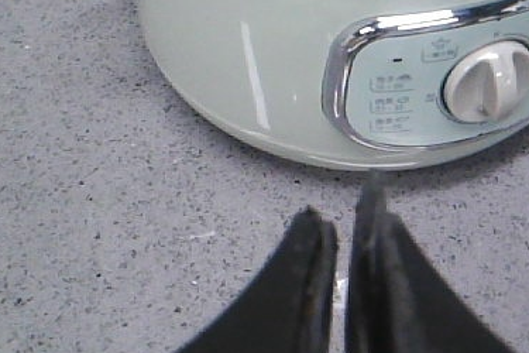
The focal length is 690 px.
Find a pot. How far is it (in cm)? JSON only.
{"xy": [332, 57], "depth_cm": 25.6}
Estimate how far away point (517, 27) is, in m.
0.26
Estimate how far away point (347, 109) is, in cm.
27.0
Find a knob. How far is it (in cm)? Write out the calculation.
Pixel: (485, 85)
Edge pixels: (454, 117), (525, 47)
Span in pixels = √((525 - 454)² + (117 - 47)²) = 100 px
Actual span ≈ 3.8 cm
Depth = focal length · actual span / span in pixels = 690 · 3.8 / 100 = 26.2 cm
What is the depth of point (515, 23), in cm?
25.6
